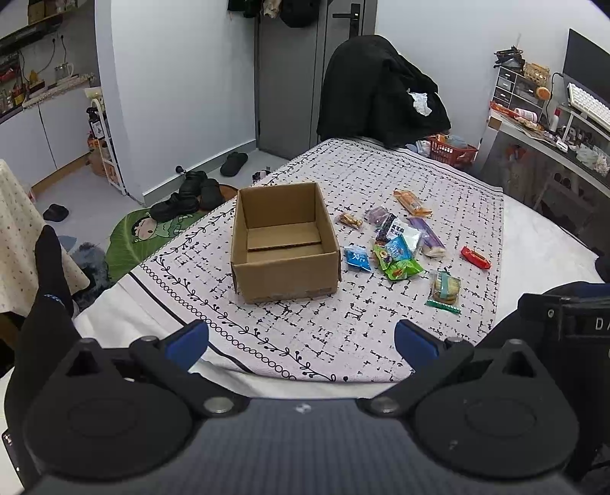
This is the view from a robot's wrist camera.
Is the point at [387, 43] or is the point at [66, 195] the farther one from the camera?
point at [66, 195]
depth from camera for the point at [401, 146]
Report lengths in cm. Roughly is fine. Leave out the unit.
88
Under 220cm from the camera, the point at [147, 87]? (yes/no)
yes
